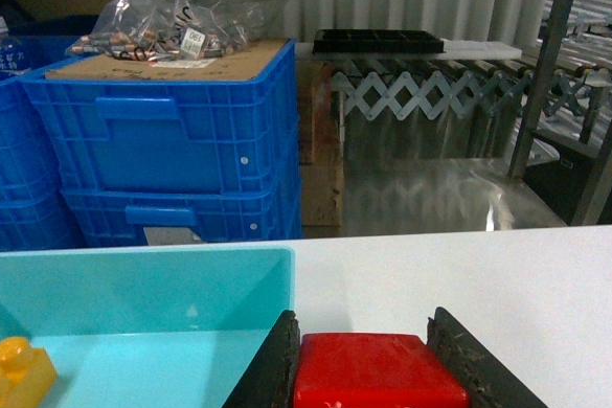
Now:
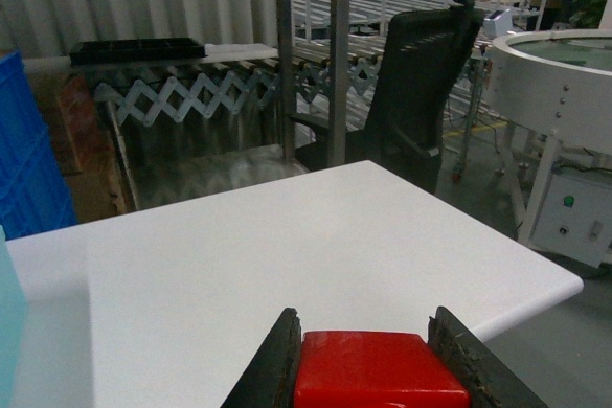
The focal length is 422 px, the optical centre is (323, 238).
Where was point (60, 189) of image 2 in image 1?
[296, 181]
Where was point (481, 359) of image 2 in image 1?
on the gripper
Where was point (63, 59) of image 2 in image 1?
[306, 45]
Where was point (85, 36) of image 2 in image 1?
[324, 22]
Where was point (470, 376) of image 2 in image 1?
on the gripper
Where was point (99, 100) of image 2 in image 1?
[333, 90]
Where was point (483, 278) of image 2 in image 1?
out of view
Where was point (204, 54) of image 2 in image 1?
[442, 51]
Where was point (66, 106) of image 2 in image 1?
[315, 95]
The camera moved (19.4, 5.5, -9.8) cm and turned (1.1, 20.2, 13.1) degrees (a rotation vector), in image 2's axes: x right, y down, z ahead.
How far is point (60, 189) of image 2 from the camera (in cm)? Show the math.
Same point in image 1: (296, 181)
Lens distortion: small
Corrected for the turn = (296, 181) rotated by (-1.1, -20.2, -13.1) degrees = (125, 211)
Shift in x = 125 − 60 = 65 px
Pixels from centre = 125 − 323 = -198 px
Depth = (focal length × move right − pixels from centre × move ahead) ÷ shift = (422 × 19.4 − (-198) × (-9.8)) ÷ 65 = (8186.8 − 1940.4) ÷ 65 = 6246.4 ÷ 65 = 96.1 cm
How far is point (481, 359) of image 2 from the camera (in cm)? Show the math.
Same point in image 1: it moves with the camera, so can't triangulate
Depth ≈ 8.0 cm
